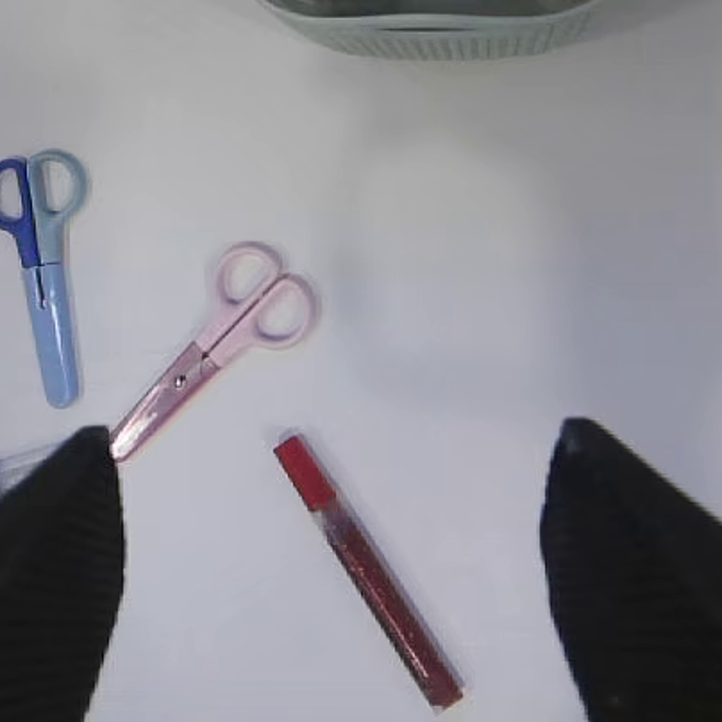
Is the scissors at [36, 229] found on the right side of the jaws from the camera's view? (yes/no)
no

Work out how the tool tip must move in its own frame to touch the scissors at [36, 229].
135 mm left, 88 mm down, 297 mm forward

